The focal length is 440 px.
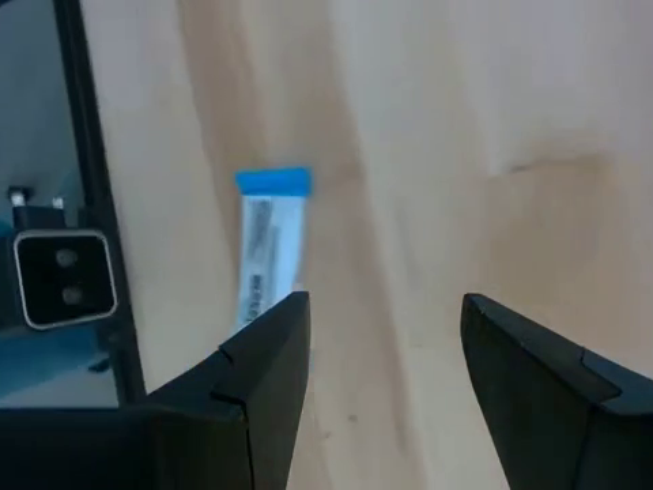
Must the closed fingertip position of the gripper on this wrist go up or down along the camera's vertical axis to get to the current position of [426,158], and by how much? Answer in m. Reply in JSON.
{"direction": "up", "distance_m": 0.053}

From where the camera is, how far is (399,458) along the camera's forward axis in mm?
185

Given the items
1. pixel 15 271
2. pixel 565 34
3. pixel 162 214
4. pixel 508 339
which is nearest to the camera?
pixel 508 339

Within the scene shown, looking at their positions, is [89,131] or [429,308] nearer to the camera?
[429,308]

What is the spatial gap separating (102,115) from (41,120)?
0.056 meters

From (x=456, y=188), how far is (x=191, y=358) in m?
0.153

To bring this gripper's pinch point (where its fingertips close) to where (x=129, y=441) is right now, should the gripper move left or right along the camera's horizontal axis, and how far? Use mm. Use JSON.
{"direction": "left", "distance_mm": 33}

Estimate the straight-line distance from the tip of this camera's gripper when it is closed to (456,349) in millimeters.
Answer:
79

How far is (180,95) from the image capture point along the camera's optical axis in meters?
0.226

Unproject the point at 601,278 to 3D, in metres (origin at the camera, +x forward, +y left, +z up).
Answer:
(0.153, -0.100, -0.012)

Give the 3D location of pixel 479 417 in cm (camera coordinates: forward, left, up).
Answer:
(17.2, -6.1, -6.8)

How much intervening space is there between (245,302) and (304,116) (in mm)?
88

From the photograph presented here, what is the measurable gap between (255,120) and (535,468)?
180 millimetres

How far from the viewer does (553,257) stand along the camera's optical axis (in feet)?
0.524

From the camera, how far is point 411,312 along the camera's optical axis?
18.2cm

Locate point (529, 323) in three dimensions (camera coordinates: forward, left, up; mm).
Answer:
(86, -41, -16)

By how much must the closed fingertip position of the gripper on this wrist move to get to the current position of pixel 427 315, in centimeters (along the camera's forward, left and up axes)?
(7.1, -2.4, -1.0)

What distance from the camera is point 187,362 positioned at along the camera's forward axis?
0.228 m

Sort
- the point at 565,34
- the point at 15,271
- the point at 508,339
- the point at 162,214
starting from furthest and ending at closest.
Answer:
the point at 162,214, the point at 15,271, the point at 565,34, the point at 508,339

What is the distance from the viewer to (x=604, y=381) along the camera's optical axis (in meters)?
0.063

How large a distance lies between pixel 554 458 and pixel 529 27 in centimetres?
15.4

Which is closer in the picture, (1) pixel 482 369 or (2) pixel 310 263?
(1) pixel 482 369

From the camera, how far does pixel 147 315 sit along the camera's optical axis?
0.238 m

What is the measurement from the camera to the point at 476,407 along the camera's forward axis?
17.2cm

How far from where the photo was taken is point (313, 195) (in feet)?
0.650

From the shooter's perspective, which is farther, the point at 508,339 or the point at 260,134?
the point at 260,134

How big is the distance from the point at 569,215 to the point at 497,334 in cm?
9.5
